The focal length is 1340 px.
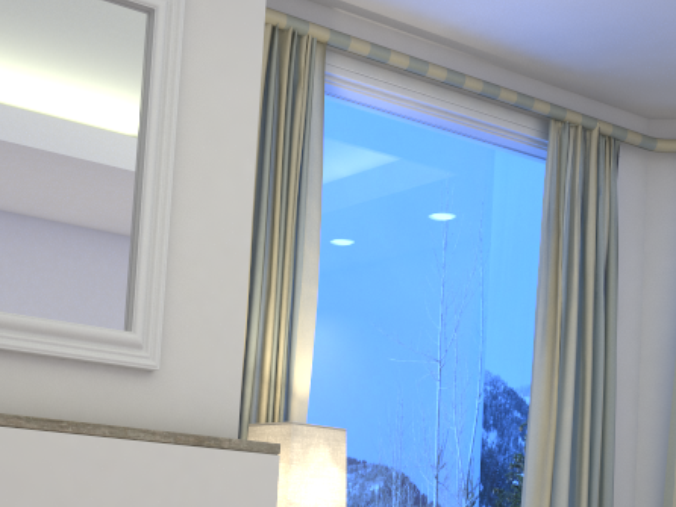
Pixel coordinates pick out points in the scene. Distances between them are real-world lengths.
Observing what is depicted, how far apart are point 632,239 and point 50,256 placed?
2447 millimetres

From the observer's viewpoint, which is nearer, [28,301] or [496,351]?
[28,301]

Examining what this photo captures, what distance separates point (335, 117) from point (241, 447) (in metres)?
1.37

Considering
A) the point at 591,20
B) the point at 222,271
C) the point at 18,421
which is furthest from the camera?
the point at 591,20

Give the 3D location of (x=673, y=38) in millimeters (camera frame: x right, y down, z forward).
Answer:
(1030, -653, 4218)

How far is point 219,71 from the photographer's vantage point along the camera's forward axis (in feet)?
11.2

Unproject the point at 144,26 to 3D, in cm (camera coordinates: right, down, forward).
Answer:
(-46, -54, 330)

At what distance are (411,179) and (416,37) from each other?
0.44 meters

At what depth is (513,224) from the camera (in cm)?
459

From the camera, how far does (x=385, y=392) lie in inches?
164

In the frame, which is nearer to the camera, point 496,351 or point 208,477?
point 208,477

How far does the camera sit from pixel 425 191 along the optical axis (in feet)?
14.4

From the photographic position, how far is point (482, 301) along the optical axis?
4.46 m

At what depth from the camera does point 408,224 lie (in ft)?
14.2

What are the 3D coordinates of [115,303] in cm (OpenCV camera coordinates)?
(-52, 12, 314)

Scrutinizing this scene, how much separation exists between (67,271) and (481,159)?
6.10 feet

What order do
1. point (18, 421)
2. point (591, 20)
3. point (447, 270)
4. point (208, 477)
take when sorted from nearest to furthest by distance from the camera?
point (18, 421) → point (208, 477) → point (591, 20) → point (447, 270)

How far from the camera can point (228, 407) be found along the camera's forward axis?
129 inches

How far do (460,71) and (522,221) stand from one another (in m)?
0.56

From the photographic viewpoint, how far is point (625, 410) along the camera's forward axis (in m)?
4.68

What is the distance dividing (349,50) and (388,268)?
0.68 metres

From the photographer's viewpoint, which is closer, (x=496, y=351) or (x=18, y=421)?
(x=18, y=421)

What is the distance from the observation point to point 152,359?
3159 millimetres
